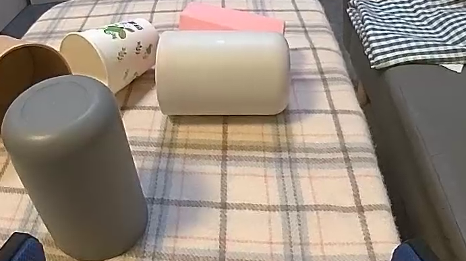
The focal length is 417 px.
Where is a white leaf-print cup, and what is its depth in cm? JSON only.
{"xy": [112, 50], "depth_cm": 35.0}
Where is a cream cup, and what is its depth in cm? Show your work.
Location: (223, 70)
Opposite edges: (155, 73), (290, 73)
Span in the image = 290 - 155 = 135 px
Actual span ~ 10.4 cm
Depth = focal length * actual span / span in the image = 417 * 10.4 / 135 = 32.1 cm
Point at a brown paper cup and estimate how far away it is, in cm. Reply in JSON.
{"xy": [15, 77], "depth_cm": 37.2}
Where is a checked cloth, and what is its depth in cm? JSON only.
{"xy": [455, 33], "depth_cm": 80.1}
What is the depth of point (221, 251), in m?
0.254
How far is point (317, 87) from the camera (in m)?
0.382
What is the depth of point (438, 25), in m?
0.844
